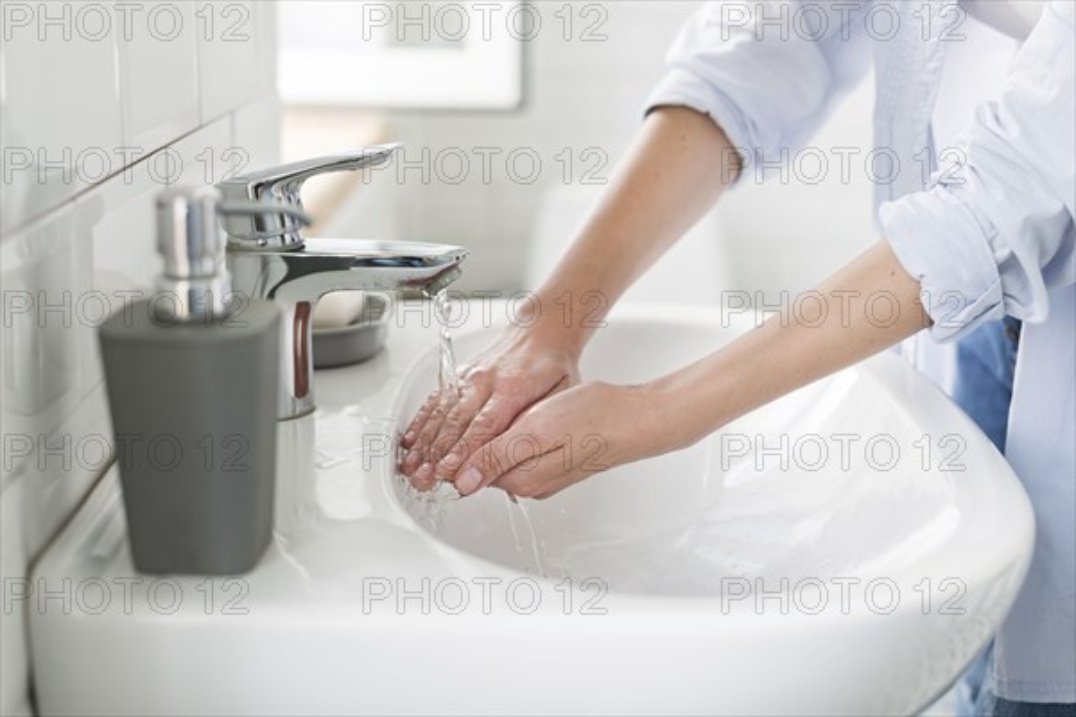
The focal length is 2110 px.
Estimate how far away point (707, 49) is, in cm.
148.1
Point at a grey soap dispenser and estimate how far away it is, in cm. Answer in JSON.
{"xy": [196, 402], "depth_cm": 98.6}
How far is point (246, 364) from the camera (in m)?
0.987
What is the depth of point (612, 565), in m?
1.300
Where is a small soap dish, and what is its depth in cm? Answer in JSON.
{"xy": [354, 337], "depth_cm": 135.5}
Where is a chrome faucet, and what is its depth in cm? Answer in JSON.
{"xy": [314, 260], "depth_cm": 116.5}
